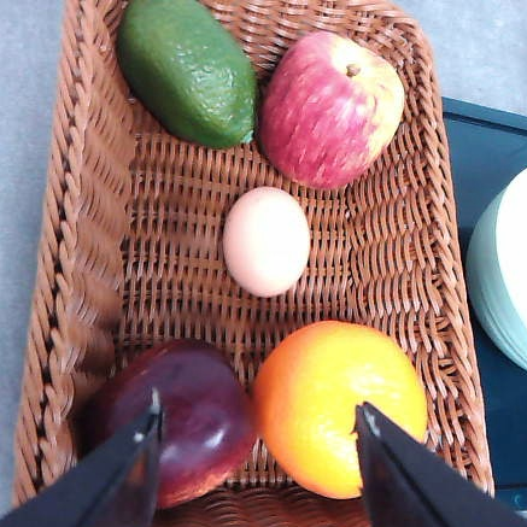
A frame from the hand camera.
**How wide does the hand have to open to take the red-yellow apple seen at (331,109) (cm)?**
6.8cm.

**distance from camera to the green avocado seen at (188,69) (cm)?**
26.2cm.

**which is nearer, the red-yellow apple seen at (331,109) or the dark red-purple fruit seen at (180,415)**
The dark red-purple fruit.

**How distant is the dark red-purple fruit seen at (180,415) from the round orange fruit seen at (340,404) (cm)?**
6.7cm.

